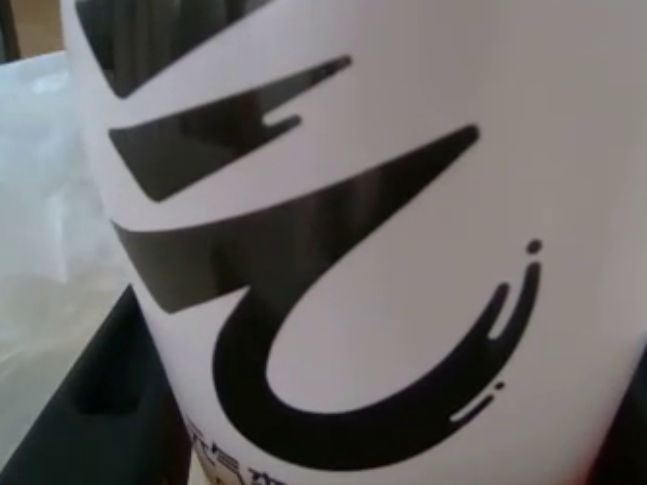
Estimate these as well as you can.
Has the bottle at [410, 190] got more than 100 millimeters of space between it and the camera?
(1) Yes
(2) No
2

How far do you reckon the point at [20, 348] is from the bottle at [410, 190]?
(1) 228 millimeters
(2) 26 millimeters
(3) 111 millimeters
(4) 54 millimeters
3

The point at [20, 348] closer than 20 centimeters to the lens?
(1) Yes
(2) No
1

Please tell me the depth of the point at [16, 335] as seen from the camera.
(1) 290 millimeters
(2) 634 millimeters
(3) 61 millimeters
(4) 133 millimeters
4

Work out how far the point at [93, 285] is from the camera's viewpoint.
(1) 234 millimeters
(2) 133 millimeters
2

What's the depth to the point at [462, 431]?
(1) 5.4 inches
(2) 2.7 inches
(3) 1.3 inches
2

